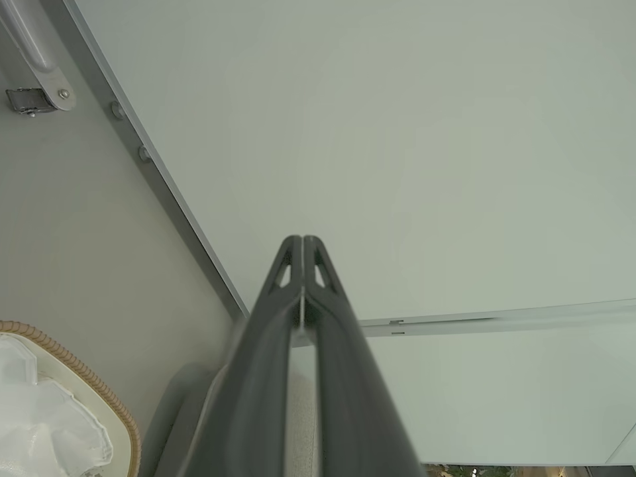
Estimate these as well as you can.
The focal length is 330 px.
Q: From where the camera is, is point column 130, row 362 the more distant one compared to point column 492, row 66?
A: Yes
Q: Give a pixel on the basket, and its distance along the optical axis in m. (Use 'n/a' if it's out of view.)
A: column 116, row 415, 0.38 m
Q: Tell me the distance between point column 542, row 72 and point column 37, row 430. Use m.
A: About 0.81 m
